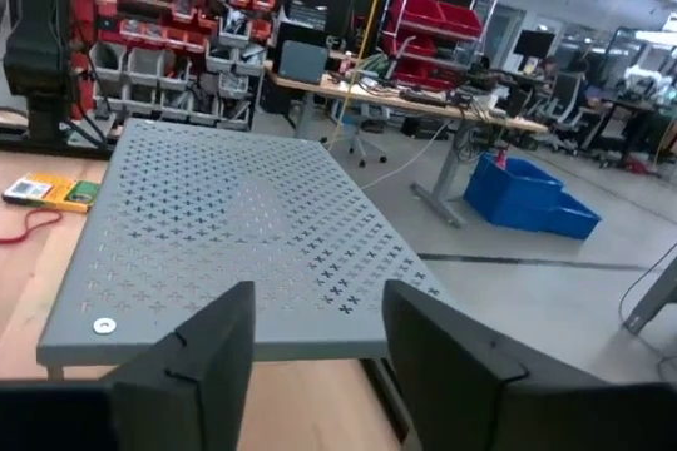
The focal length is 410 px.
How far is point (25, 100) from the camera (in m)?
0.599
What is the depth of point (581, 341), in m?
1.957
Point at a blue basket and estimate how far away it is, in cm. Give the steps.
Pixel: (573, 219)
Edges: (564, 234), (582, 204)
Size in pixels = √((582 − 564)² + (234 − 204)²) = 35 px
Physical size ≈ 27.9 cm
Distance from the camera = focal length × physical size ÷ size in pixels = 410 × 27.9 ÷ 35 = 326.8 cm
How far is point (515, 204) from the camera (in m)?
2.980
